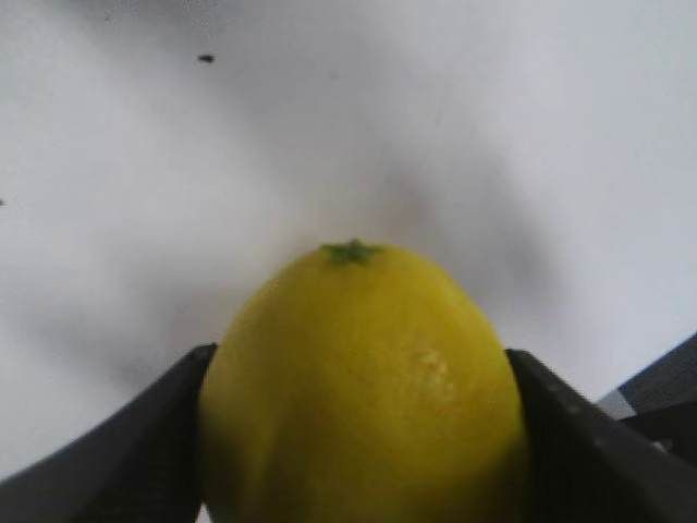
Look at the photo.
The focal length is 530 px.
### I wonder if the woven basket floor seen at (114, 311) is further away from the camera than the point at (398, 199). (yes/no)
This photo doesn't show any woven basket floor.

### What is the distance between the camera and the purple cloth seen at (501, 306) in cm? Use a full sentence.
I'd need a view that shows the purple cloth, and this one doesn't.

### Can you tell how far the point at (260, 363) is from the camera in cm? Use a full sentence.
The distance between the lens and the point at (260, 363) is 9.1 cm.

### At which pixel can you see a lemon, and how far away, in cm?
(359, 381), 8.5 cm

